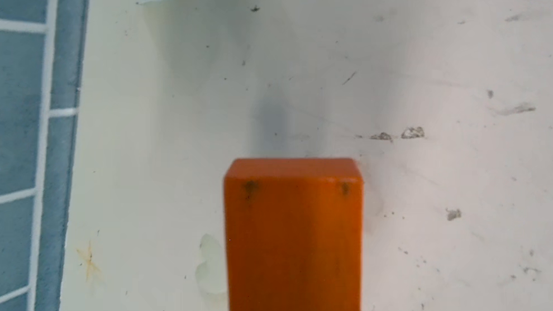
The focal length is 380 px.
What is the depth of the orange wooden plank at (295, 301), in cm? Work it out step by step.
Actual size ~ 2.7 cm
Edge pixels: (229, 301), (359, 301)
Size in the image = 359 - 229 = 130 px
Distance = focal length * actual size / size in the image = 380 * 2.7 / 130 = 7.9 cm
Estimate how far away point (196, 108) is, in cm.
21.4
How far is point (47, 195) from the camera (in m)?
0.316
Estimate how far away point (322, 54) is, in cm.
16.5
